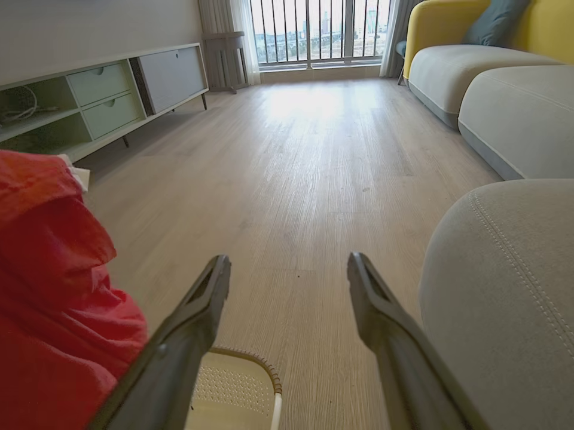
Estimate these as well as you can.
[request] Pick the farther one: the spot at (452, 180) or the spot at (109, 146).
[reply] The spot at (109, 146)
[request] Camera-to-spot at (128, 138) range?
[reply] 2.09 metres
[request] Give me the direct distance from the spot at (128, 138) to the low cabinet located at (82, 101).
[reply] 0.78 metres
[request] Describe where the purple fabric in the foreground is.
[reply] The fabric is red, not purple; it's at the left edge.
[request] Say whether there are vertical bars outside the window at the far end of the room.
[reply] Yes, dark vertical bars are visible through the window.
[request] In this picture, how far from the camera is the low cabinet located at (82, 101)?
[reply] 1.33 metres
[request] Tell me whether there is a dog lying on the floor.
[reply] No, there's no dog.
